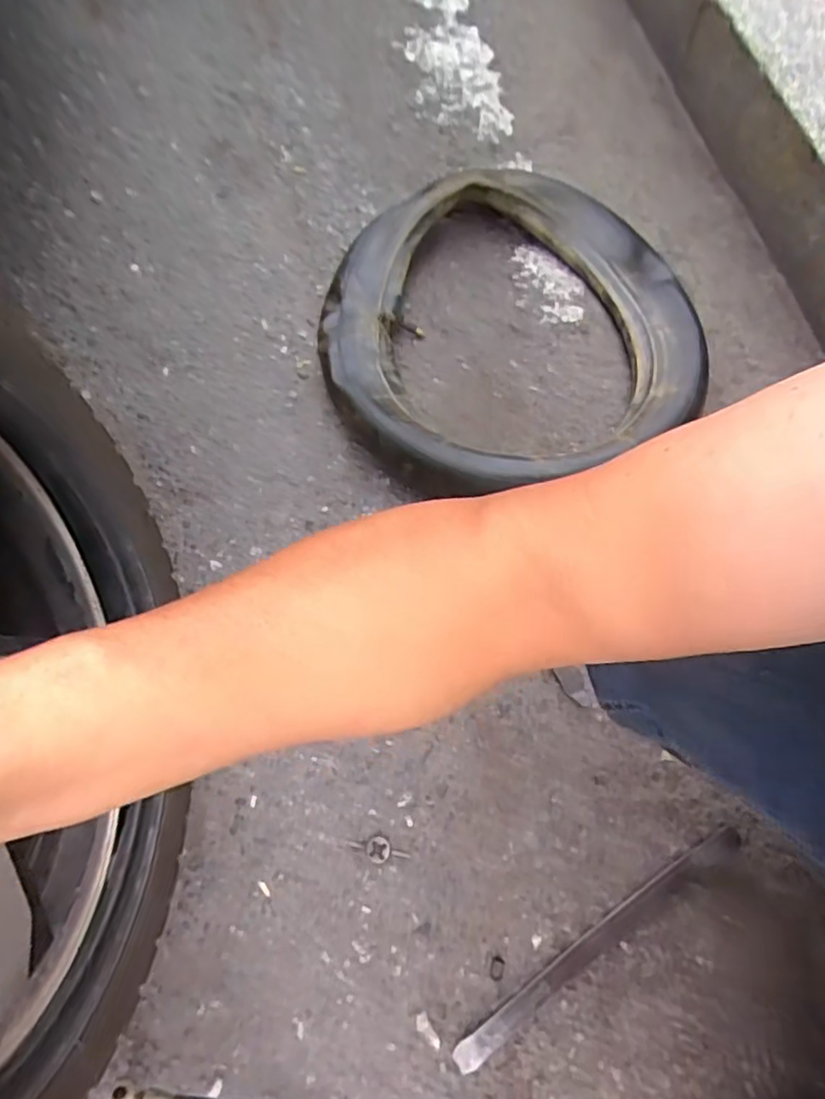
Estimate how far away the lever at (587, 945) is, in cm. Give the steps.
Opposite edges: (455, 1064), (734, 828)
True span ≈ 29.3 cm
Span in pixels = √((734 − 455)² + (1064 − 828)²) = 365 px
Focal length ≈ 640 px
Depth = focal length × true span / span in pixels = 640 × 29.3 / 365 = 51.4 cm
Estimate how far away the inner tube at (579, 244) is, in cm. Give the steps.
Opposite edges: (319, 334), (705, 334)
True span ≈ 41.0 cm
Span in pixels = 705 − 319 = 386 px
Depth = focal length × true span / span in pixels = 640 × 41.0 / 386 = 68.0 cm
